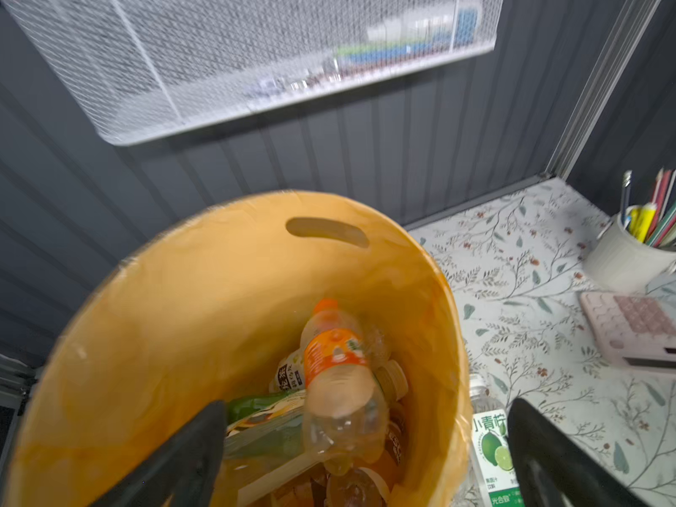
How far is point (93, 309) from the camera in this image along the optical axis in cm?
22.0

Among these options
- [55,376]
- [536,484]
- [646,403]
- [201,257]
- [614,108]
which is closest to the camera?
[536,484]

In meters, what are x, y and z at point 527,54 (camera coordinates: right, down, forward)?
(0.320, -0.314, 0.451)

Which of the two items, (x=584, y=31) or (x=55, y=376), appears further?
(x=584, y=31)

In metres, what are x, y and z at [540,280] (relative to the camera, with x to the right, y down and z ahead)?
(0.378, 0.047, 0.494)

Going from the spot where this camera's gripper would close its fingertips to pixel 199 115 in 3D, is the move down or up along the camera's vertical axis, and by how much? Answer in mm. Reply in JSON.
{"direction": "up", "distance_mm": 160}

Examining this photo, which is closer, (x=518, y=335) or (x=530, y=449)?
(x=530, y=449)

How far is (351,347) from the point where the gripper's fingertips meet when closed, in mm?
178

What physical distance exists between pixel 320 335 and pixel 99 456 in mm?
168

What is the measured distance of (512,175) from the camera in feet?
2.17

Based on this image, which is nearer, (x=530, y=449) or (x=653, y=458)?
(x=530, y=449)

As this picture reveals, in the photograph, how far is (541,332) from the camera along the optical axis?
44.1 centimetres

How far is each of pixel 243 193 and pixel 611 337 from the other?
607 millimetres

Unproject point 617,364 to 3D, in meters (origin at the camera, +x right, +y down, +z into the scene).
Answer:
(0.393, 0.146, 0.361)

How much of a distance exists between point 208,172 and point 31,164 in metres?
0.18

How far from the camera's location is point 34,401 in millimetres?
180

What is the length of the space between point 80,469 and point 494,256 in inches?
23.46

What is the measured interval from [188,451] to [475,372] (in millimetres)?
446

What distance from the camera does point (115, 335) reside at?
23.3cm

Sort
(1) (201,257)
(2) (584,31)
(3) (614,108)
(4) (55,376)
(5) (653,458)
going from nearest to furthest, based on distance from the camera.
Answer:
(4) (55,376) < (1) (201,257) < (5) (653,458) < (2) (584,31) < (3) (614,108)

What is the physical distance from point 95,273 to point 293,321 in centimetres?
33.9

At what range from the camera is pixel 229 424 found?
30.4 centimetres

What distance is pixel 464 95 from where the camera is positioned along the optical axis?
46.9 cm

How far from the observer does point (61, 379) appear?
7.61 inches

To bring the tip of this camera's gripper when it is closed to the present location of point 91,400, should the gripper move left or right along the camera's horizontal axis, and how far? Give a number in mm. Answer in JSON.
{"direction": "left", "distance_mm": 172}

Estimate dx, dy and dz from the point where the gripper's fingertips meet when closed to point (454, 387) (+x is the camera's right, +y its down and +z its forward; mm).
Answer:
(57, 19, 60)

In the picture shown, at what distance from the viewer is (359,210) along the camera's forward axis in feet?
0.81
